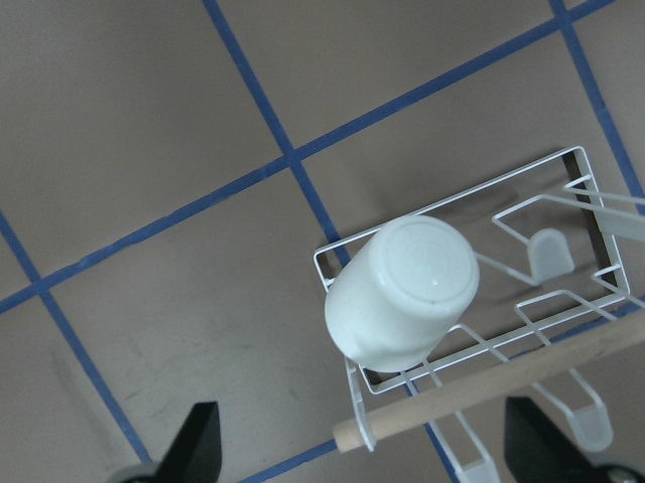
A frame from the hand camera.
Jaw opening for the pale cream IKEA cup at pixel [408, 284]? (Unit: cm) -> 6.0
